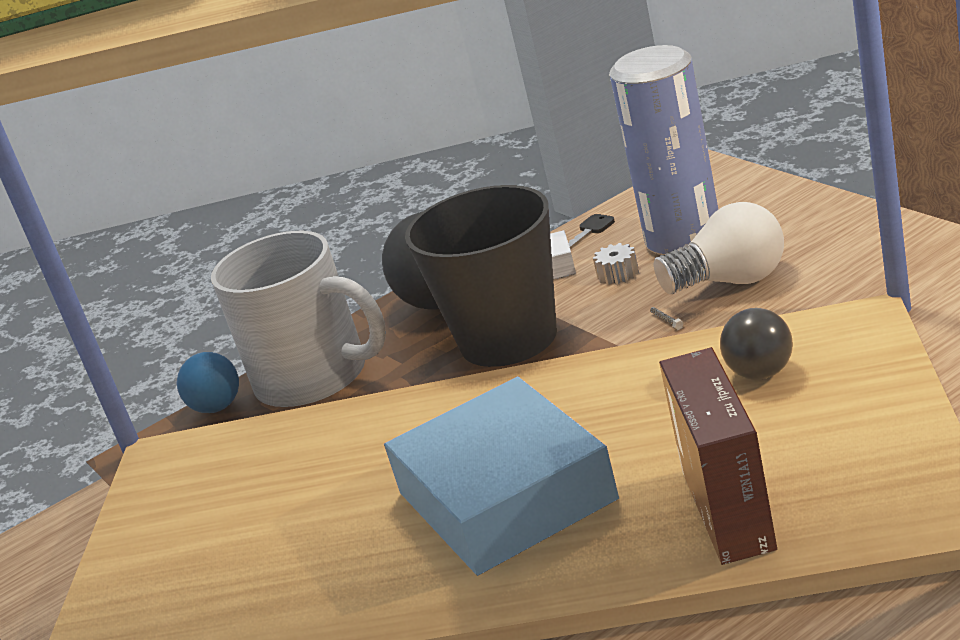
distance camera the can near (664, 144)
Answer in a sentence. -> Looking through the camera, the can near (664, 144) is about 92.9 centimetres away.
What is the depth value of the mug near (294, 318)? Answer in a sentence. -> The z-distance from the camera to the mug near (294, 318) is 89.7 centimetres.
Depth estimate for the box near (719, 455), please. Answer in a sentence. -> Measured from the camera, the box near (719, 455) is 65.3 centimetres away.
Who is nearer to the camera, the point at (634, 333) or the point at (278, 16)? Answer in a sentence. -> Of the point at (278, 16) and the point at (634, 333), the one nearer the lens is the point at (278, 16).
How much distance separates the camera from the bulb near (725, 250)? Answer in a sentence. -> The range from the camera to the bulb near (725, 250) is 89.5 centimetres.
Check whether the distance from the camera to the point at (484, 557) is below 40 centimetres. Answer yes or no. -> No
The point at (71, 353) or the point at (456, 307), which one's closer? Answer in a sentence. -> Comparing how far the point at (456, 307) and the point at (71, 353) are from the camera, the nearer is the point at (456, 307).
